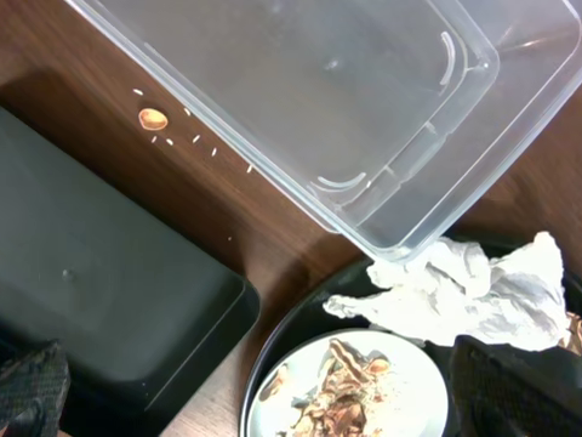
The z-distance from the camera to pixel (512, 315) is thirteen inches.
Pixel (160, 412) lies at roughly thirteen inches from the camera.
From where the picture was taken, pixel (434, 321) is about thirteen inches away.
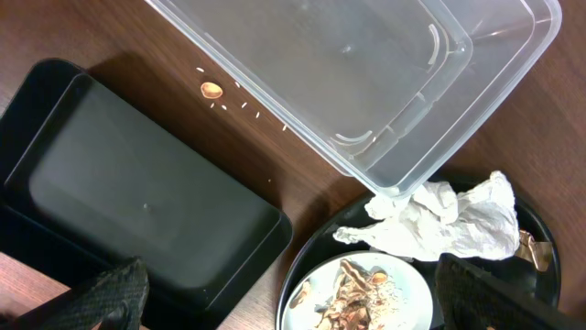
The z-distance from the camera to pixel (37, 119) is eleven inches.
Pixel (225, 192) lies at roughly thirteen inches from the camera.
From where the picture was taken, pixel (106, 42) is about eleven inches away.
